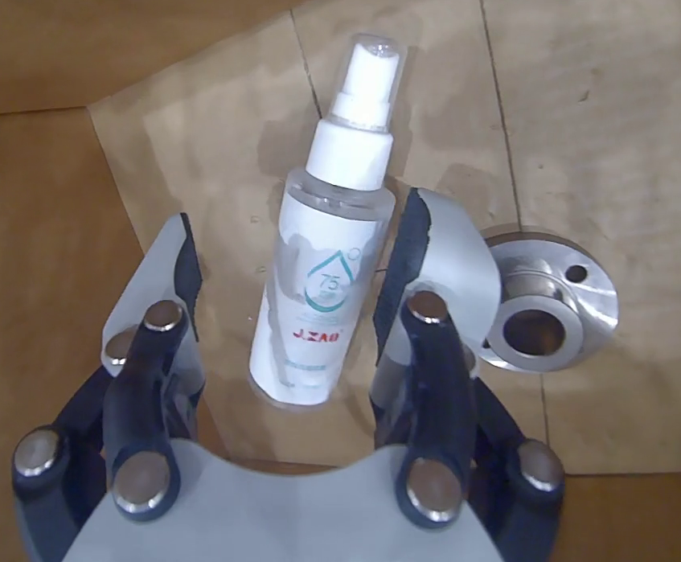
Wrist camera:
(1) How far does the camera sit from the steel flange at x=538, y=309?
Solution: about 13.9 cm
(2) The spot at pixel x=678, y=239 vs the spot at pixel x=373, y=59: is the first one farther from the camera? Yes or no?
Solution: yes
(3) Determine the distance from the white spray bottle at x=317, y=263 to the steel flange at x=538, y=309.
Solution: about 7.8 cm
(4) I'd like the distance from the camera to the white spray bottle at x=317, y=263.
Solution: about 11.8 cm
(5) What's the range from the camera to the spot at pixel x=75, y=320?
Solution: about 15.5 cm
